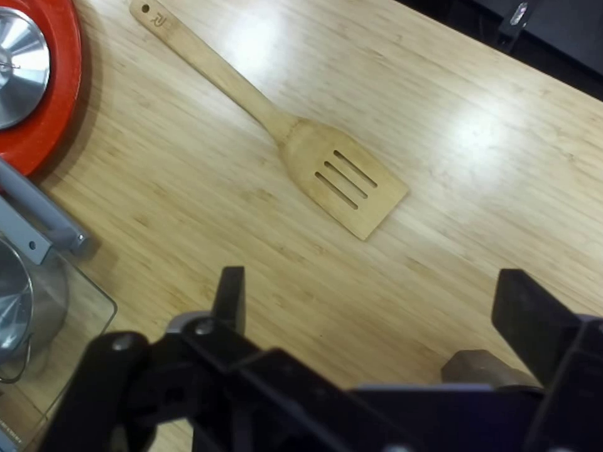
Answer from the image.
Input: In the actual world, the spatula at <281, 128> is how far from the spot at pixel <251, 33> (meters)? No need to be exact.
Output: About 0.09 m, straight-line.
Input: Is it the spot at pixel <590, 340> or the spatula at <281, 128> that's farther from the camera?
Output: I think the spatula at <281, 128>.
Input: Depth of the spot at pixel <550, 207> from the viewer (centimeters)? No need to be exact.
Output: Roughly 37 cm.
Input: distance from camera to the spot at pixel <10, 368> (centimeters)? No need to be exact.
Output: Depth: 41 cm.
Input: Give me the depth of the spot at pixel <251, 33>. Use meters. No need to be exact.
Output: About 0.41 m.
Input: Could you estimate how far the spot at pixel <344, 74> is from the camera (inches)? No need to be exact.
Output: About 16 in.
